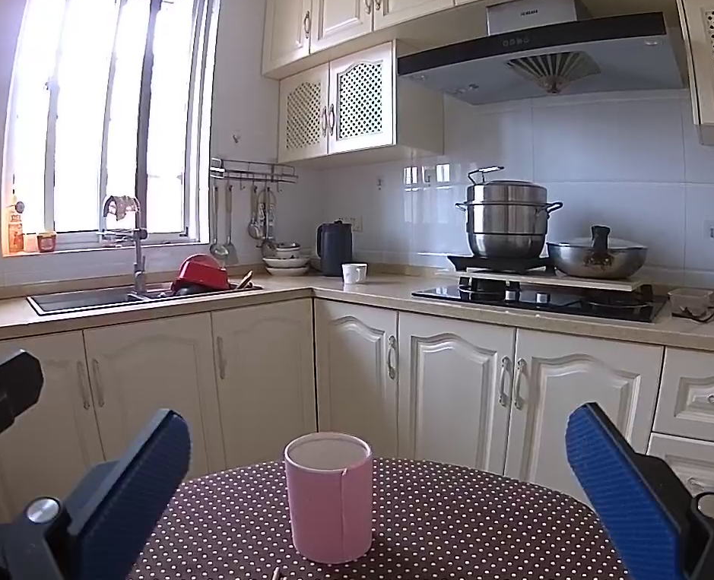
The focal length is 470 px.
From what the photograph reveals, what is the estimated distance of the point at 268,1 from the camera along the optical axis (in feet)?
6.729

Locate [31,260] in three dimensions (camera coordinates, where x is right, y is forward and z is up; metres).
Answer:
(-1.224, 1.455, 0.103)

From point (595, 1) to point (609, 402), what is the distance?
1204 millimetres

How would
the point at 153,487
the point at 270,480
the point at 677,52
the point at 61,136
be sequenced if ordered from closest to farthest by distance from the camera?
the point at 153,487
the point at 270,480
the point at 677,52
the point at 61,136

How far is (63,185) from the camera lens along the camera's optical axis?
5.267ft

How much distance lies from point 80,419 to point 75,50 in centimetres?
147.8

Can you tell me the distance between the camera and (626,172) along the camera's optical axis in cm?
141.4

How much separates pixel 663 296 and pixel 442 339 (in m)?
0.770

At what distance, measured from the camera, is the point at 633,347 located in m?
0.978

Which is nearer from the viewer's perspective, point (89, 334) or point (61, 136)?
point (89, 334)

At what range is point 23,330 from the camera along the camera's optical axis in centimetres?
101.6

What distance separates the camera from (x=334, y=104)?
196.5cm

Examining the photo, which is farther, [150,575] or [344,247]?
[344,247]

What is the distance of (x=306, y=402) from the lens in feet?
5.779

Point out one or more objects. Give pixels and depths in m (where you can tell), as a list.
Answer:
- steel stockpot [506, 225]: 1.416 m
- pink cup [330, 505]: 0.397 m
- sink [85, 300]

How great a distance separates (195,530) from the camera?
443mm

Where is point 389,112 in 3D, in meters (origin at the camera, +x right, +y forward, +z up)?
(0.124, 1.745, 0.692)

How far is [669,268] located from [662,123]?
50.5cm
